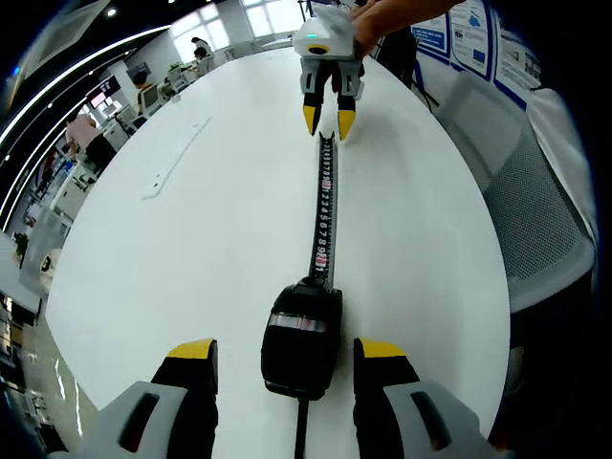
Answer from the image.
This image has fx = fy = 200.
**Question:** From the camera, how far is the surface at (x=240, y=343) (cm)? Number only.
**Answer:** 18.2

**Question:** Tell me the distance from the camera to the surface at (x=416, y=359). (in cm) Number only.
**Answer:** 14.4

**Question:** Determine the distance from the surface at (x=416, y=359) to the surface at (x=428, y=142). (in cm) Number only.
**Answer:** 34.5

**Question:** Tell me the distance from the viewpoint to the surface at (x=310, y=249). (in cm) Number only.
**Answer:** 21.7

